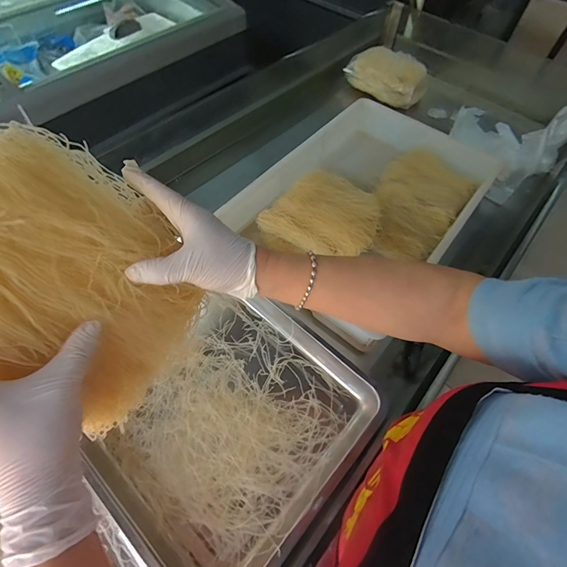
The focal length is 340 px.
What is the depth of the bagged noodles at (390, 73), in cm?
106.4
